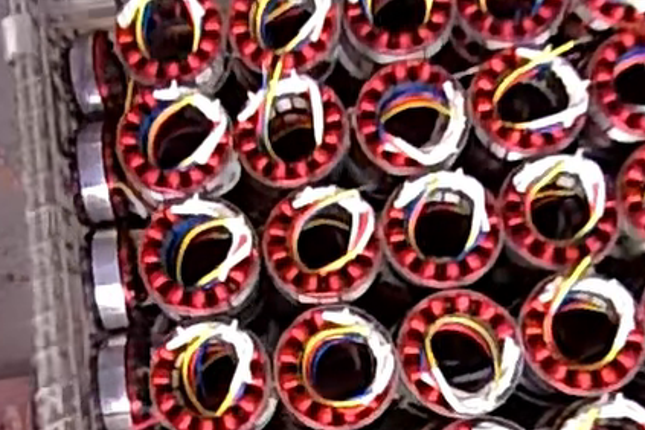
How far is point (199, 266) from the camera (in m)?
0.709
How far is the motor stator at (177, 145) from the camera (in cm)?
75.7
